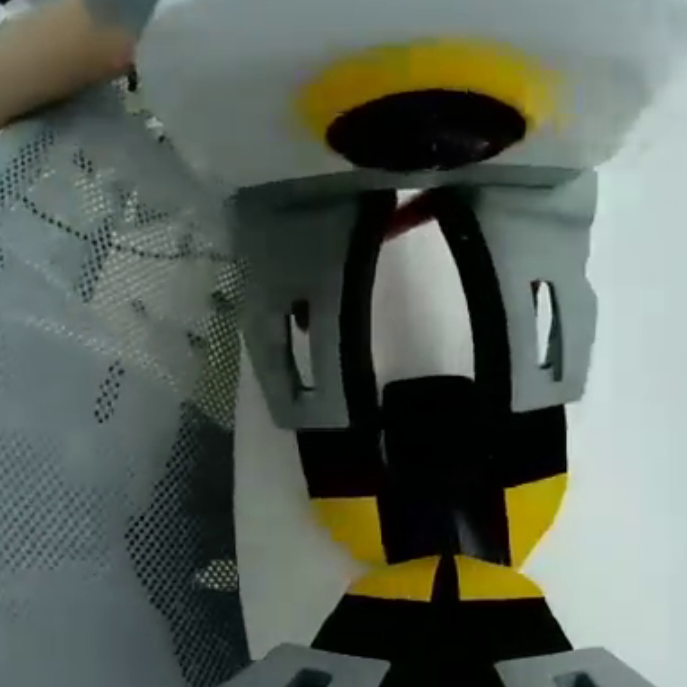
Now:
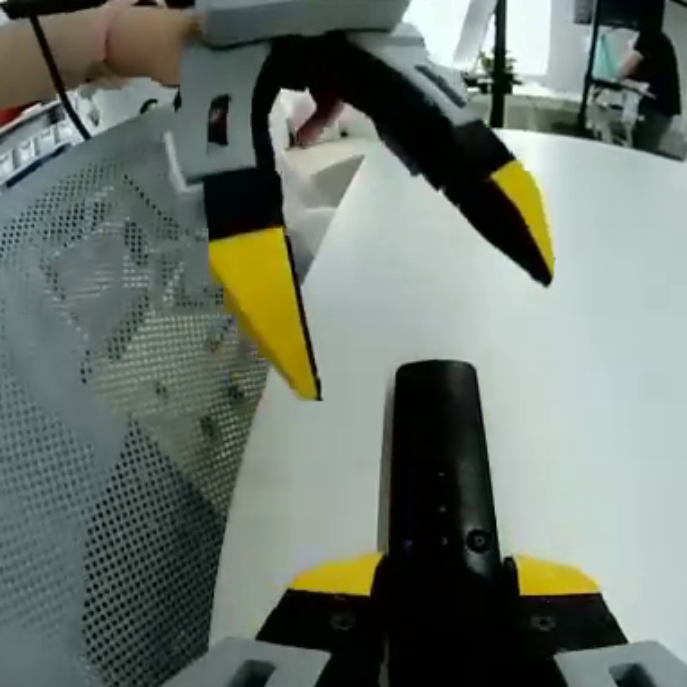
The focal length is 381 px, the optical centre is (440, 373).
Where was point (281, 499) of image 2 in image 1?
[283, 533]
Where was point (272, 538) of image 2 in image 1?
[284, 574]
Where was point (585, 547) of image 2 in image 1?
[578, 565]
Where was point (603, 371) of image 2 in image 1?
[614, 353]
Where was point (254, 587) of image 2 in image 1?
[279, 619]
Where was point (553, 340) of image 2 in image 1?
hidden
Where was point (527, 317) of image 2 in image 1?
hidden
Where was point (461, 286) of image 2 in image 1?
hidden
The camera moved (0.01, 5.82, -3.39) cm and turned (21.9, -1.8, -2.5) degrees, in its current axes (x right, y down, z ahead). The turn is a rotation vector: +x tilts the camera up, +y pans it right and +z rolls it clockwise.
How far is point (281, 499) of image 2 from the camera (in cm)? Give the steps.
Same point in image 1: (283, 533)
Lens distortion: too large to triangulate
Estimated depth ≈ 13.9 cm
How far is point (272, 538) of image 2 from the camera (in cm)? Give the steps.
Same point in image 1: (284, 574)
Lens distortion: too large to triangulate
Estimated depth ≈ 12.7 cm
